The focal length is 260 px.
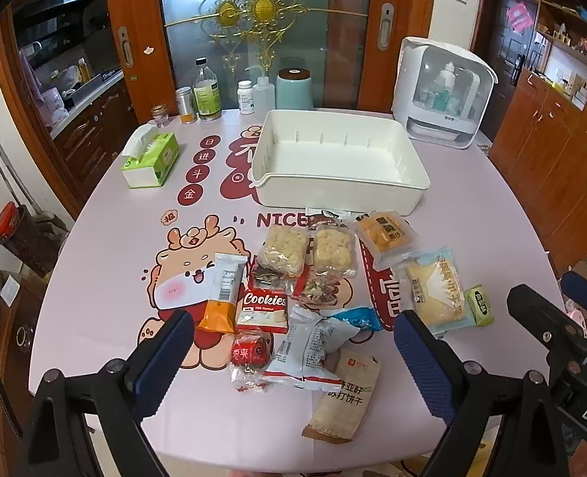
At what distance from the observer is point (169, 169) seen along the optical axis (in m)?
0.541

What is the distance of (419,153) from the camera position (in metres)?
0.610

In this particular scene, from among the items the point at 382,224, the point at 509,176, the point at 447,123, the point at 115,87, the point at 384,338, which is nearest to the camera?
the point at 384,338

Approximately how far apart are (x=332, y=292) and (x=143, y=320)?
0.295m

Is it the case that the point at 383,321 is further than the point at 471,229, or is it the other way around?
the point at 471,229

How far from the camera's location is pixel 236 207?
1.563 feet

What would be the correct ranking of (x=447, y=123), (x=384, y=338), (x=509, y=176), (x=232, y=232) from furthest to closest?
1. (x=509, y=176)
2. (x=447, y=123)
3. (x=232, y=232)
4. (x=384, y=338)

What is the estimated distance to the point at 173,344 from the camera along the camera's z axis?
85 mm

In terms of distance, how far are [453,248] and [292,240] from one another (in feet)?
1.011

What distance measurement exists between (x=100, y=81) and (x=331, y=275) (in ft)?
6.324

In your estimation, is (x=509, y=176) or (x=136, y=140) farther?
(x=509, y=176)

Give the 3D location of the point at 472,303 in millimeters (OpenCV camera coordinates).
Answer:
(294, 105, 341)

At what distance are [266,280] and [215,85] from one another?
1.951 feet

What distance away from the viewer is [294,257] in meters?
0.356

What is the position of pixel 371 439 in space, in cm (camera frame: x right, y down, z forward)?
(10.1, 25.6, 24.5)

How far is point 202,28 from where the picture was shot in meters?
0.540

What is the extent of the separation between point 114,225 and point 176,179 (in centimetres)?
17.5

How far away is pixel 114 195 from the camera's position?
1.656 ft

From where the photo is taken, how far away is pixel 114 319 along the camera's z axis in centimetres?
33.2

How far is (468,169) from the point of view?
0.585m

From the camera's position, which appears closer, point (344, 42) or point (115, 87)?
point (344, 42)

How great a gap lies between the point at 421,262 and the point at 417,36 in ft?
2.190

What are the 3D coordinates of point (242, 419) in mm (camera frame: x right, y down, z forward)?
(-63, 228, 263)
